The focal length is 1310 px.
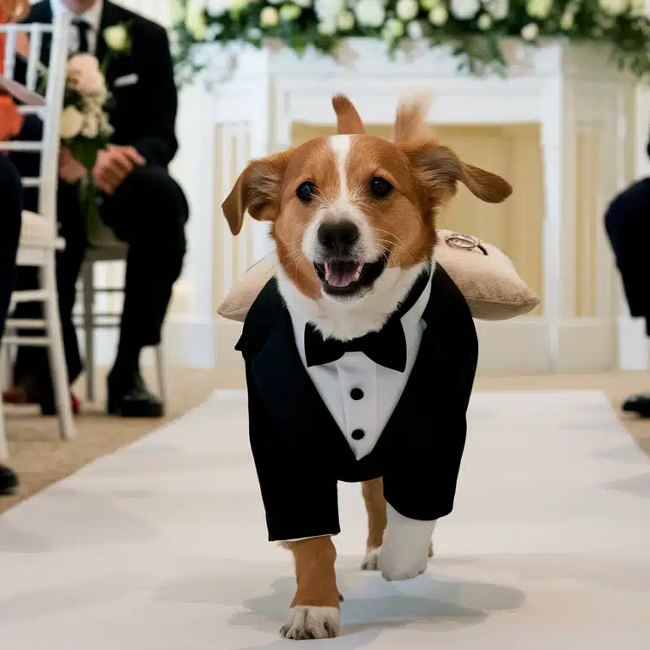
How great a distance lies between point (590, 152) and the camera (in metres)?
5.96

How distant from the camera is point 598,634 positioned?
1.62 metres

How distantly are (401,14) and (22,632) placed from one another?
14.3 feet

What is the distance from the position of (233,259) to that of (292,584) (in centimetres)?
410

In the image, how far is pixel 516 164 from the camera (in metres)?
6.49

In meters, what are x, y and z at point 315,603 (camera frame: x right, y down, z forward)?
(-0.01, 0.34, 1.63)

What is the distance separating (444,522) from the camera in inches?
94.4

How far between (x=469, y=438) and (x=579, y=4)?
273 centimetres

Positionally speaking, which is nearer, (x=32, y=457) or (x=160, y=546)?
(x=160, y=546)

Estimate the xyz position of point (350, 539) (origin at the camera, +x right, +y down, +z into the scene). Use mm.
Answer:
(44, 370, 2268)

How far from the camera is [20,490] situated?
2.75m

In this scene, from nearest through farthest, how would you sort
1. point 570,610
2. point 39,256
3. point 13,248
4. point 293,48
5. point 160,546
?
point 570,610 → point 160,546 → point 13,248 → point 39,256 → point 293,48

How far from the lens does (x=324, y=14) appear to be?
5628 mm

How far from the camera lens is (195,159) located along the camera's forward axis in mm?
6770

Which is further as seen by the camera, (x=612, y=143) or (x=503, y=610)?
(x=612, y=143)

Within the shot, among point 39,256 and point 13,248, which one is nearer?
point 13,248

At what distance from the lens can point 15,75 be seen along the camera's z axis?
4.04 m

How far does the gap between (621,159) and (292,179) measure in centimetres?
461

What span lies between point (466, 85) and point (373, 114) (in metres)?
0.44

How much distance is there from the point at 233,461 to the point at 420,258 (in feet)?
5.38

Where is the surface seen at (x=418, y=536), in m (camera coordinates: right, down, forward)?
(0.12, 0.28, 1.72)

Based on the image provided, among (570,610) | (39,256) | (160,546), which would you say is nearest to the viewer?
(570,610)

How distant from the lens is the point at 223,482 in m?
2.87
